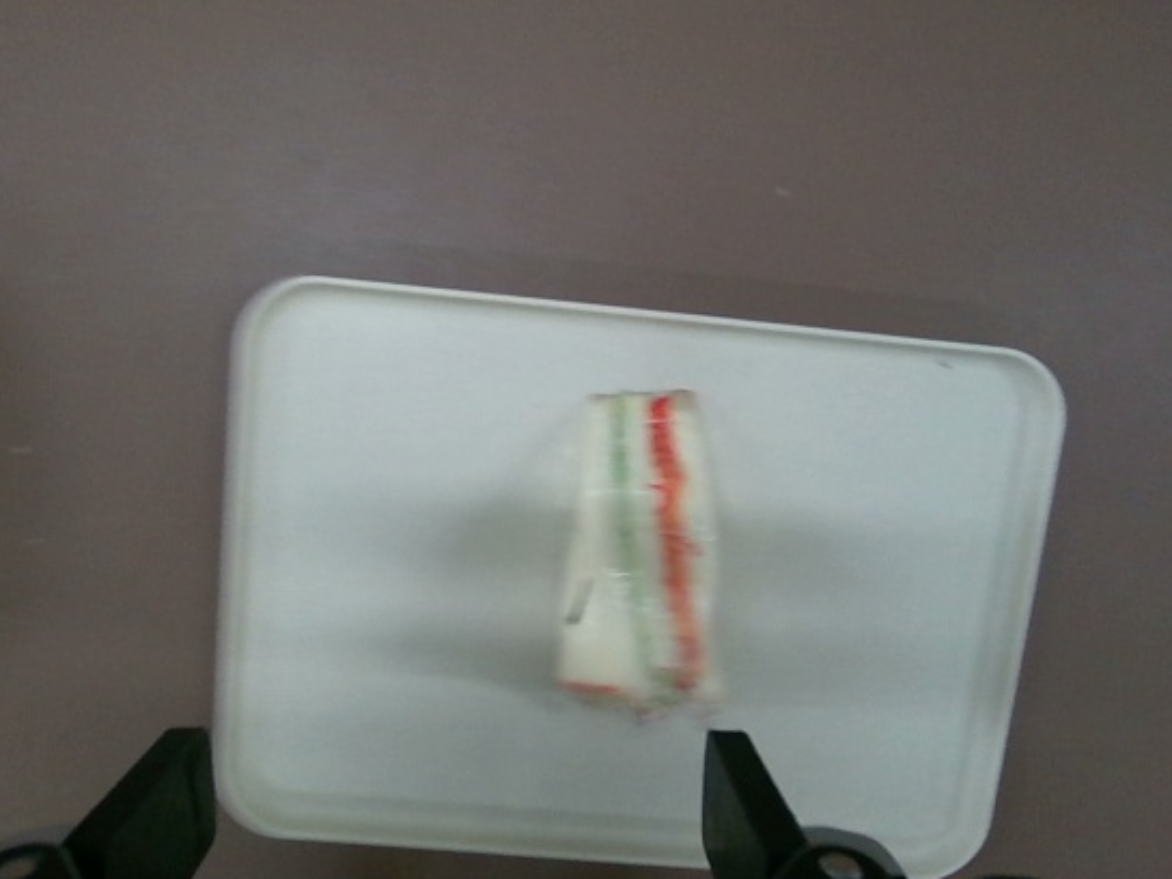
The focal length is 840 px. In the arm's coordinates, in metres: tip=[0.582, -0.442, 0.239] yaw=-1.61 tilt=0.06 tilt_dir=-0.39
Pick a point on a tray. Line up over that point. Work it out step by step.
Tray: pixel (395, 714)
Going straight down, the gripper lands at: (488, 532)
Gap right in the image ~ -0.047 m
Gap up in the image ~ -0.088 m
Image right, in the arm's axes = (cos(yaw), sin(yaw)) = (cos(-1.61), sin(-1.61)) = (-0.039, -0.999)
Image up, in the arm's axes = (-sin(yaw), cos(yaw)) = (0.999, -0.039)
Move = gap right * image right + gap up * image up = -0.047 * (-0.039, -0.999) + (-0.088) * (0.999, -0.039) = (-0.086, 0.050) m
Goal = tip + move = (0.582, -0.442) + (-0.086, 0.050) = (0.496, -0.392) m
Distance to move = sqrt((-0.086)**2 + 0.050**2) = 0.099 m
Lined up already (within 0.02 m)? 0.099 >= 0.02, so no
